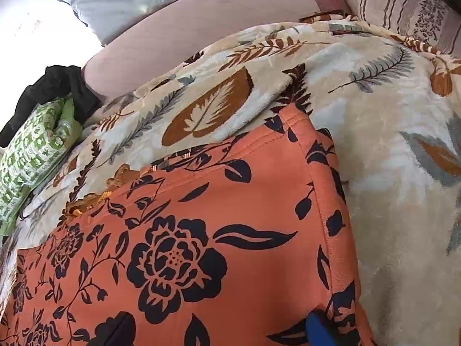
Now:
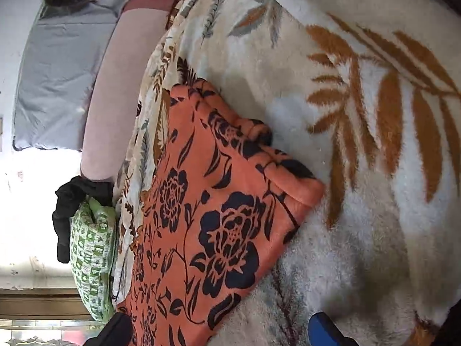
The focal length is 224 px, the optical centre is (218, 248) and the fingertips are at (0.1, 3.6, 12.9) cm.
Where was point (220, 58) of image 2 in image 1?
[374, 145]
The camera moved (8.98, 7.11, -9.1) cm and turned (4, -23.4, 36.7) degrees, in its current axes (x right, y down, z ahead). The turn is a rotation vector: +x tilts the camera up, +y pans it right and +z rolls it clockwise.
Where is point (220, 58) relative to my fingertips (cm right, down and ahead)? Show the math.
Same point in image 1: (374, 145)
Lens distortion: too large to triangulate
Depth by eye: about 19.0 cm
Right of the camera: about 0.3 cm
Down from the camera: about -22.2 cm
Offset = (right, down, depth) - fingertips = (0.3, -22.2, 19.0) - (0.1, 3.6, 12.9) = (0.2, -25.8, 6.1) cm
If I closed now, would that point be between the fingertips? no
